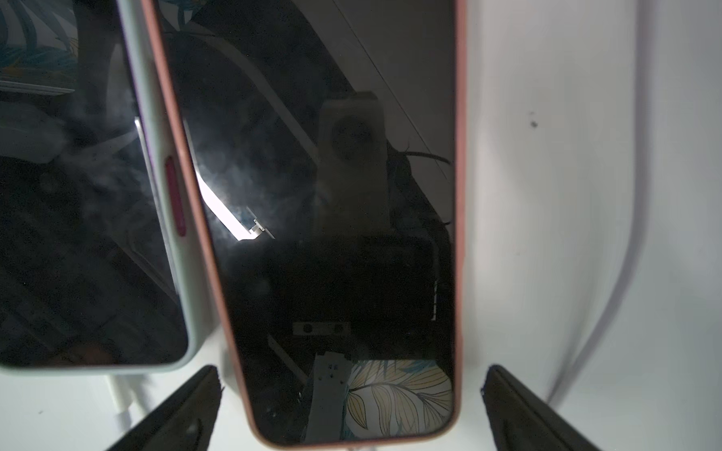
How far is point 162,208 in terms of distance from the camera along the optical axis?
73mm

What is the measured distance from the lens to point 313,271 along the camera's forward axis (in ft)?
0.27

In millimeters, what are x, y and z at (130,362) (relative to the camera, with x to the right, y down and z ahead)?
(-74, 41, 84)

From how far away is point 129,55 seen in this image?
0.210 ft

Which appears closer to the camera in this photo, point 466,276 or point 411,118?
point 411,118

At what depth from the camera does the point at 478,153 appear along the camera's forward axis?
0.08 meters

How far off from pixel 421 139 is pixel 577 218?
0.200 ft

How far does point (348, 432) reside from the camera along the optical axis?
96mm

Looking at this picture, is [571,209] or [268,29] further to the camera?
[571,209]

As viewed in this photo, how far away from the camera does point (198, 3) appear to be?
6.3cm

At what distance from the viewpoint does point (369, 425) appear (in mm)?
96

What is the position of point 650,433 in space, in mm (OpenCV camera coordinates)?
(120, 81, 118)

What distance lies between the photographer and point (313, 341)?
0.09 metres

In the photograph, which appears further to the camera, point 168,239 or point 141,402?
point 141,402

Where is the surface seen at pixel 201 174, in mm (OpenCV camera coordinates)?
(-44, -13, 72)

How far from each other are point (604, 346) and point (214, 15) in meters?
0.16

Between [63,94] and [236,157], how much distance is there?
0.143ft

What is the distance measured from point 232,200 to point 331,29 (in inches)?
1.90

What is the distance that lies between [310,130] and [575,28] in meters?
0.08

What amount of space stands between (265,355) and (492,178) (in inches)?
3.54

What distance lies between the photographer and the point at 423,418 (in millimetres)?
95
